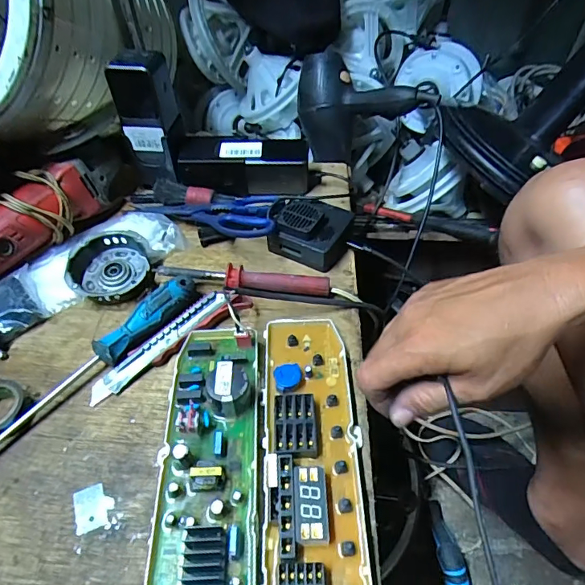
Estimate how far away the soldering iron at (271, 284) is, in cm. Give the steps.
Opposite edges: (155, 272), (354, 295)
Actual size across the line of sight ≈ 20.6 cm
Size in the image = √((354 - 155)² + (295 - 272)²) = 200 px
Focal length ≈ 450 px
Distance from the camera = focal length · actual size / size in the image = 450 · 20.6 / 200 = 46.4 cm
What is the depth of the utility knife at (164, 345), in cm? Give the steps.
Opposite edges: (89, 403), (223, 292)
Actual size across the line of sight ≈ 16.6 cm
Size in the image = √((223 - 89)² + (403 - 292)²) = 174 px
Distance from the camera = focal length · actual size / size in the image = 450 · 16.6 / 174 = 42.9 cm
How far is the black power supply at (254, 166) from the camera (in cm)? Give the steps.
Opposite edges: (178, 170), (313, 175)
Actual size across the line of sight ≈ 16.9 cm
Size in the image = √((313 - 178)² + (175 - 170)²) = 135 px
Distance from the camera = focal length · actual size / size in the image = 450 · 16.9 / 135 = 56.3 cm
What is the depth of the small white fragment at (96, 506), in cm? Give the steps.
Opposite edges: (93, 484), (93, 531)
Actual size across the line of sight ≈ 3.6 cm
Size in the image = 531 - 484 = 47 px
Distance from the camera = focal length · actual size / size in the image = 450 · 3.6 / 47 = 34.5 cm
